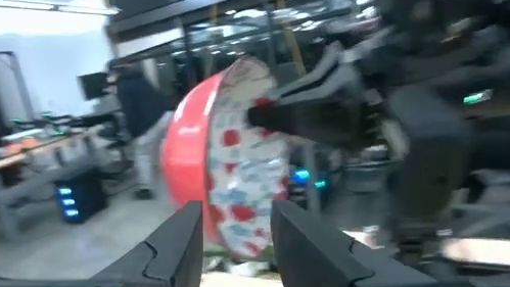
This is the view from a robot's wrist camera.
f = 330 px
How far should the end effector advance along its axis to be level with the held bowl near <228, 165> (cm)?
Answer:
About 13.0 cm along the axis.
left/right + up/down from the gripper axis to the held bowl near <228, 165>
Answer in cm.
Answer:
It's 0.3 cm right and 3.3 cm down.
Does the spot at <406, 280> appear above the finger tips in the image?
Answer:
No.
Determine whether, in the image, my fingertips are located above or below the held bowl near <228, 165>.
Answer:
The fingertips appear below the held bowl near <228, 165> in the image.
